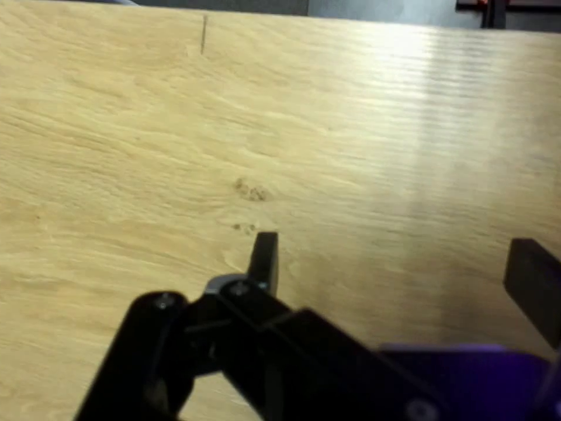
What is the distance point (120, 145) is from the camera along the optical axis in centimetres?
32.6

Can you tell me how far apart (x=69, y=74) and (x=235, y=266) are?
191 mm

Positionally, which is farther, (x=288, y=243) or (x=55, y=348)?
(x=55, y=348)

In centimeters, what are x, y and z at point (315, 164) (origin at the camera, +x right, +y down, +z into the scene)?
(2.4, -3.1, 28.7)

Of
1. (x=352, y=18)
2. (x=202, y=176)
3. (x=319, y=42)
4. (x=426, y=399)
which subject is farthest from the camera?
(x=352, y=18)

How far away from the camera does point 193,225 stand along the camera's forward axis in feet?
1.044

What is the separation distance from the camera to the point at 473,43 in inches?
9.88

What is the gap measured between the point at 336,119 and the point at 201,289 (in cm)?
15.8

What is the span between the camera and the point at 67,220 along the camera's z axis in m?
0.348

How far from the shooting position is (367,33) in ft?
0.877

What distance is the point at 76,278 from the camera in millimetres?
353

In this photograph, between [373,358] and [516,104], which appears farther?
[516,104]

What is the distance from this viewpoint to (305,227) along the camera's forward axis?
29.5 centimetres

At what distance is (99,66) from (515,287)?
1.011 feet

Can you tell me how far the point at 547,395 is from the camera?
70mm

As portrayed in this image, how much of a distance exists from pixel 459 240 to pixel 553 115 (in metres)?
0.091

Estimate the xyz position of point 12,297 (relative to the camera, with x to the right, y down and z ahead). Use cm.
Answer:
(-22.5, 7.3, 37.4)

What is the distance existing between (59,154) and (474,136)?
30.2cm

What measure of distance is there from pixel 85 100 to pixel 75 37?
0.046 meters

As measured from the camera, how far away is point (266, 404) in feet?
0.336

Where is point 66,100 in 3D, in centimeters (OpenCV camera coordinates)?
(-16.2, -8.3, 33.4)

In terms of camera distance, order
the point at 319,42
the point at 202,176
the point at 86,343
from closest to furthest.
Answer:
the point at 319,42
the point at 202,176
the point at 86,343

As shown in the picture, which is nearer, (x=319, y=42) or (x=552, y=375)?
(x=552, y=375)
